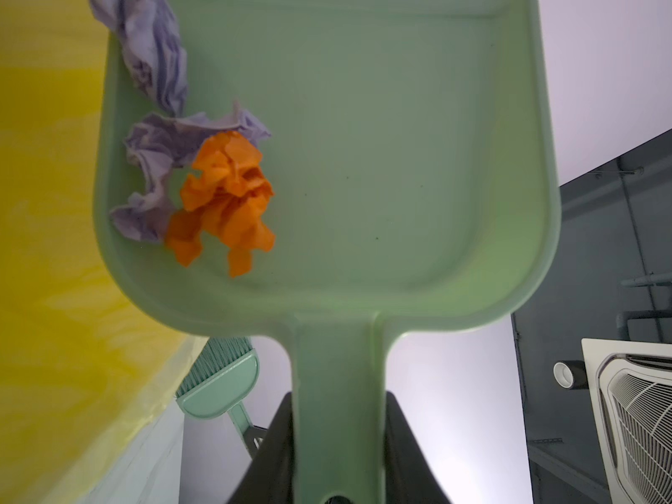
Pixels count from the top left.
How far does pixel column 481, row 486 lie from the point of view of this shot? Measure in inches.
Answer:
31.9in
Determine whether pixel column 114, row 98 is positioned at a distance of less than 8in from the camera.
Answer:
yes
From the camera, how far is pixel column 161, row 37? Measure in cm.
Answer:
9.7cm
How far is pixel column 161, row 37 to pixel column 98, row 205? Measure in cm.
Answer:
5.9cm
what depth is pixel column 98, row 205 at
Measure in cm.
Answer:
8.0cm
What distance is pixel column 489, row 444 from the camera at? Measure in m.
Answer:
0.830m
